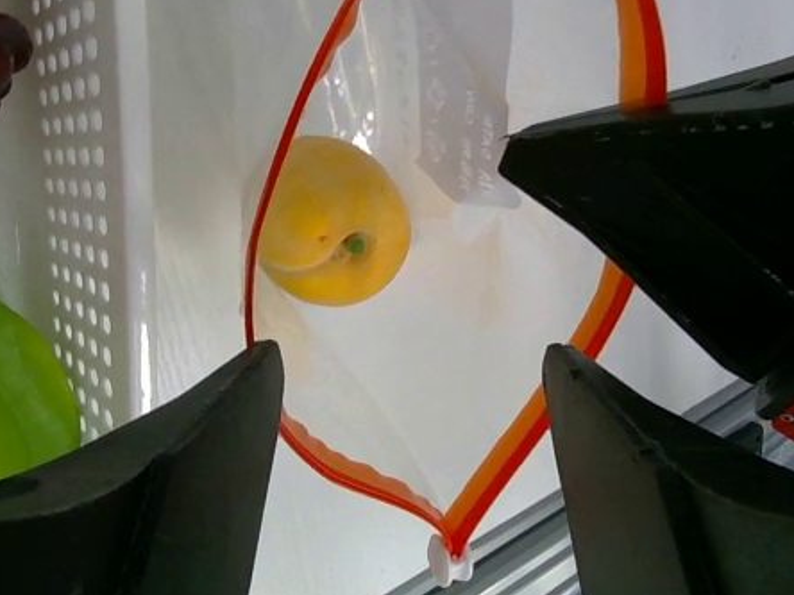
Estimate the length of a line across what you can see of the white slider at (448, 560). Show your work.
Physical span ≈ 1.4 cm
Edge pixels: (428, 560), (473, 560)
Span in the image = 473 - 428 = 45 px
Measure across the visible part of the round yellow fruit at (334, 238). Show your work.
Physical span ≈ 7.2 cm
Edge pixels: (312, 302), (365, 152)
Span in the image = √((365 - 312)² + (302 - 152)²) = 159 px
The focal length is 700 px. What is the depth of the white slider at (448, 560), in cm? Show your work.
Distance = focal length · physical span / span in the image = 700 · 1.4 / 45 = 21.8 cm
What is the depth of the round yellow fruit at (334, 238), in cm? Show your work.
Distance = focal length · physical span / span in the image = 700 · 7.2 / 159 = 31.7 cm
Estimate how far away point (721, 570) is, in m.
0.066
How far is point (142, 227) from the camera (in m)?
0.225
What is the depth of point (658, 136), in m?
0.151
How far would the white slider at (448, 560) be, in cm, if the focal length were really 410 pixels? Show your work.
Distance = focal length · physical span / span in the image = 410 · 1.4 / 45 = 12.8 cm
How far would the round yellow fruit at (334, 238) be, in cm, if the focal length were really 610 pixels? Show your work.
Distance = focal length · physical span / span in the image = 610 · 7.2 / 159 = 27.6 cm
